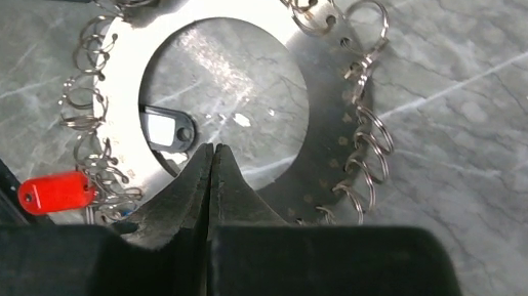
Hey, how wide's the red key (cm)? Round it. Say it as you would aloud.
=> Two centimetres.
